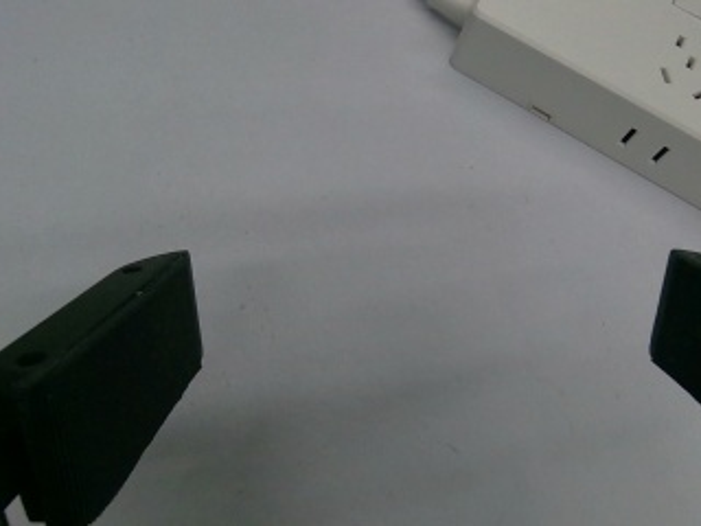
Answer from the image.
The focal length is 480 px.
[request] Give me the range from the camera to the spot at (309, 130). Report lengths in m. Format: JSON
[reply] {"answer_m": 0.160}
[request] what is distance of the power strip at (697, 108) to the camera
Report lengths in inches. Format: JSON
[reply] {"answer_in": 6.0}
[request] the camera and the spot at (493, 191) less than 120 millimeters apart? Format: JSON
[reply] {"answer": false}
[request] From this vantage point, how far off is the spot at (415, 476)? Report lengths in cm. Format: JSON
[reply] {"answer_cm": 11.7}
